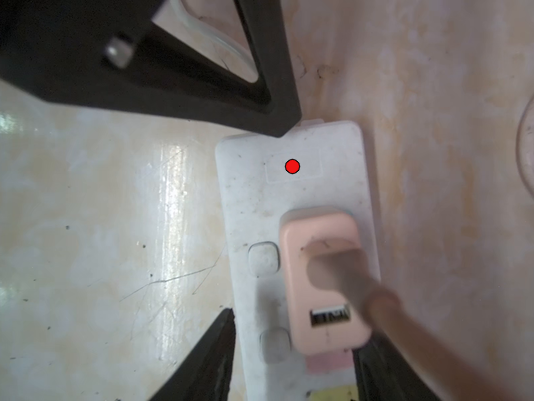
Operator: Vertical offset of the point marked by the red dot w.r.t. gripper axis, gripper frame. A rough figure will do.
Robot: Roughly 2 inches up.
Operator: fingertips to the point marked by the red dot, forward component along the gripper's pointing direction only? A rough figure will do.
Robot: 2 inches from the fingertips.
